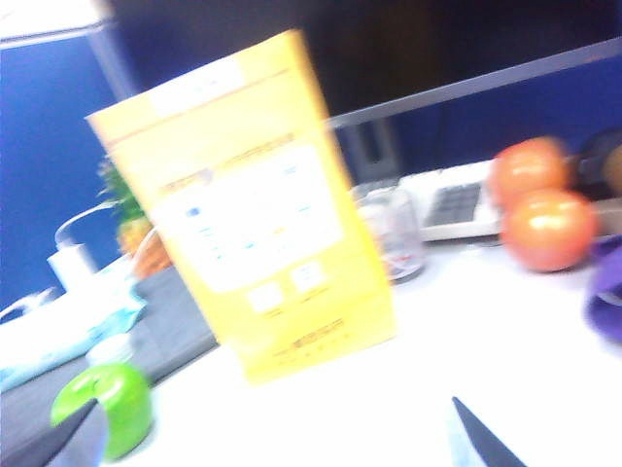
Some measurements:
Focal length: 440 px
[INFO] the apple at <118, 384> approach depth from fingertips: 19 cm
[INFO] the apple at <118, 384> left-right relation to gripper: Left
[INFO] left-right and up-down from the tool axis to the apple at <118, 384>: Left 17 cm; down 23 cm
